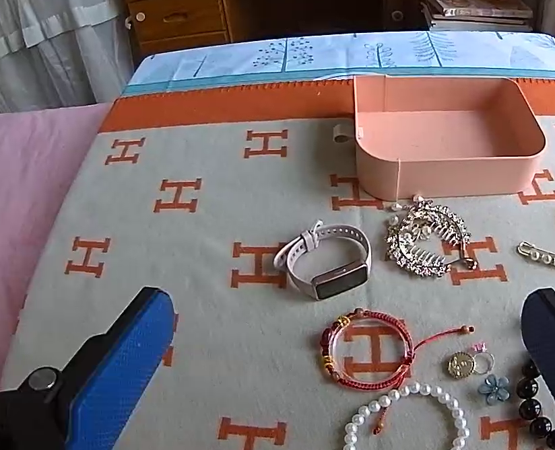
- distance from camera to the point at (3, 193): 26.4in
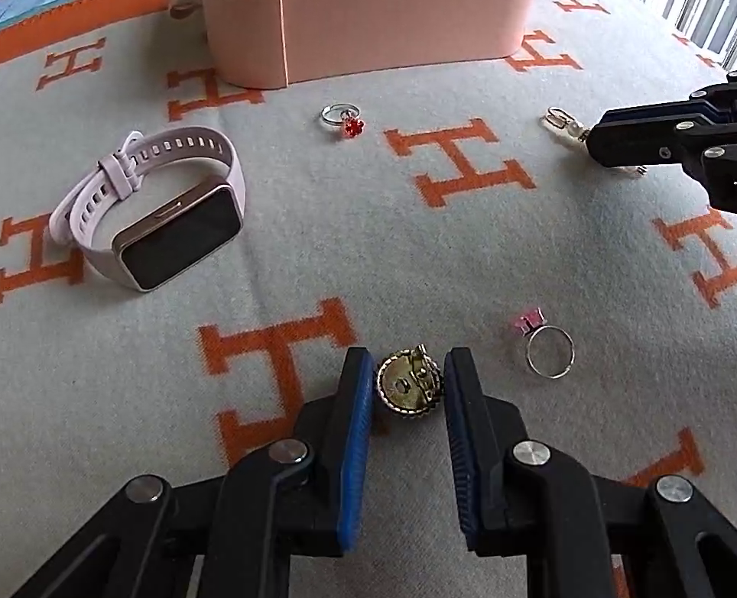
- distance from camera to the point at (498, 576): 4.1in
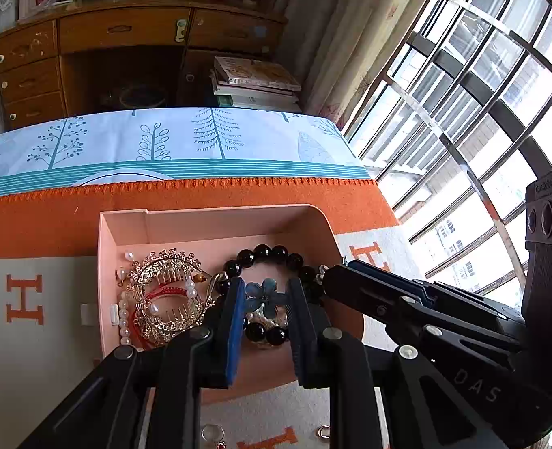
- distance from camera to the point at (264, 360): 6.7in
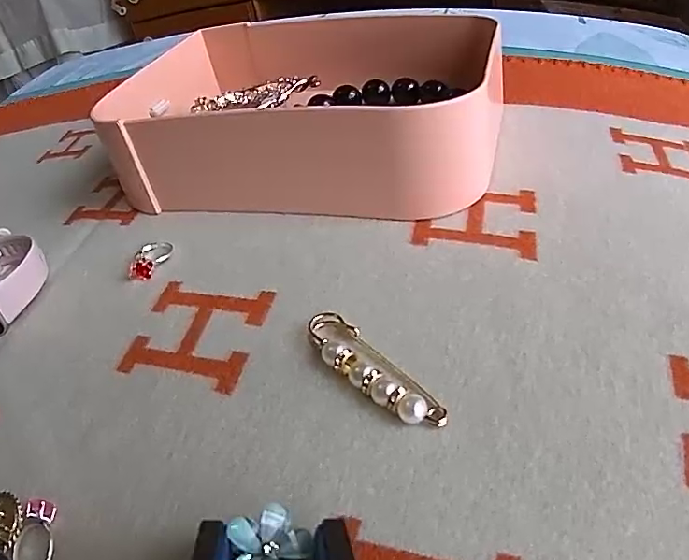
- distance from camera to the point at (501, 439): 5.5in
